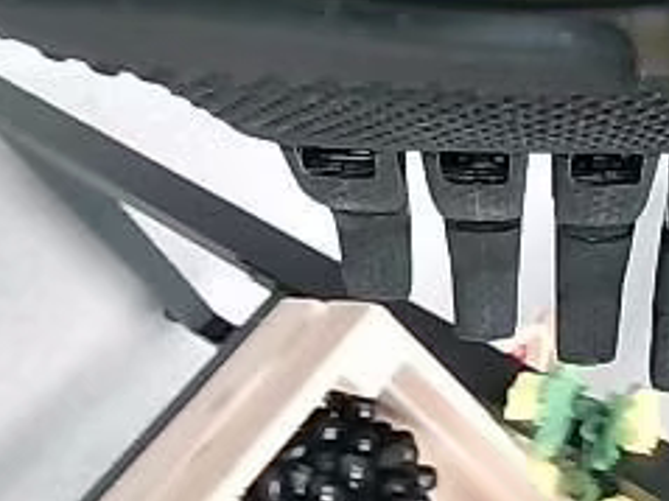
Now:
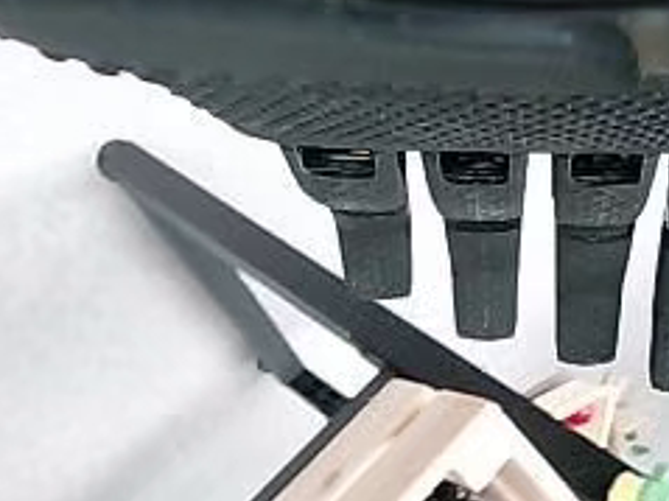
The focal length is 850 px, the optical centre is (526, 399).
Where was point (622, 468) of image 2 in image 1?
[524, 370]
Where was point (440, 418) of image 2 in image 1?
[326, 327]
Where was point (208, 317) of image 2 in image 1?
[103, 264]
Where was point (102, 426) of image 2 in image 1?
out of view
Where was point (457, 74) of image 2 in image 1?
on the gripper
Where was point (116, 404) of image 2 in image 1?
[11, 360]
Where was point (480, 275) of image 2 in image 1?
on the gripper
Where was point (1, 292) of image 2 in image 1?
out of view
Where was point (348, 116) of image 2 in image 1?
on the gripper
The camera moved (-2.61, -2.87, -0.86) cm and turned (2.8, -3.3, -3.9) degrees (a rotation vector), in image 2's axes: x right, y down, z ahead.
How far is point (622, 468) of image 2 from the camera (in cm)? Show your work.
In image 1: (524, 370)
Lens distortion: small
Corrected for the turn = (524, 370) rotated by (-2.8, 3.3, 3.9) degrees = (574, 413)
Shift in y = 413 - 468 = -55 px
Pixels from centre = 413 - 399 = 14 px
Depth = (focal length * move down - pixels from centre * move ahead) / shift = (850 * (-2.87) - 14 * (-0.86)) / (-55) = (-2439.5 - (-12.04)) / (-55) = -2427.46 / (-55) = 44.1 cm
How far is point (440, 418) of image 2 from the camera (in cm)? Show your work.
In image 1: (326, 327)
Lens distortion: small
Corrected for the turn = (326, 327) rotated by (-2.8, 3.3, 3.9) degrees = (381, 358)
Shift in y = 358 - 418 = -60 px
Pixels from centre = 358 - 399 = -41 px
Depth = (focal length * move down - pixels from centre * move ahead) / shift = (850 * (-2.87) - (-41) * (-0.86)) / (-60) = (-2439.5 - 35.26) / (-60) = -2474.76 / (-60) = 41.2 cm
